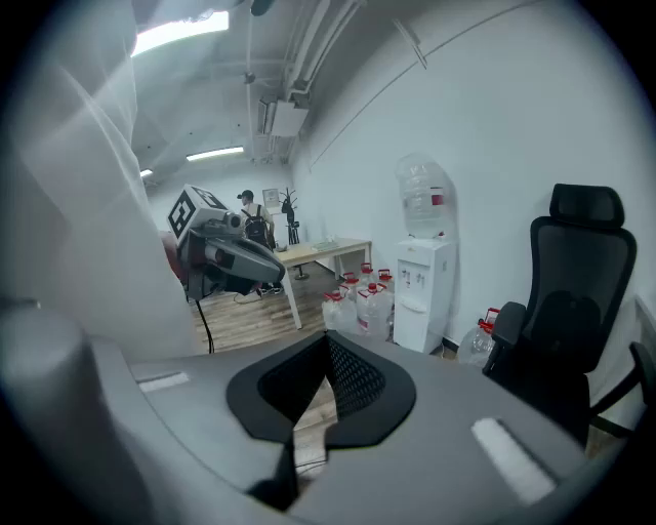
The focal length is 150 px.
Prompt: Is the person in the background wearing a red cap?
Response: No, the cap is black.

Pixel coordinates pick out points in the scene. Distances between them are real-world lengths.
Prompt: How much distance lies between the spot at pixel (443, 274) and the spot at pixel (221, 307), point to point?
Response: 282.2 centimetres.

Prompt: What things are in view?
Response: Office chair, water dispenser, plastic jugs, wooden table, person with backpack, coat rack, ceiling lights, gripper device with marker.

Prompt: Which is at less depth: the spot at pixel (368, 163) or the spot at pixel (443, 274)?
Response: The spot at pixel (443, 274).

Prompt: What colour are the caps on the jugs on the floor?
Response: Red.

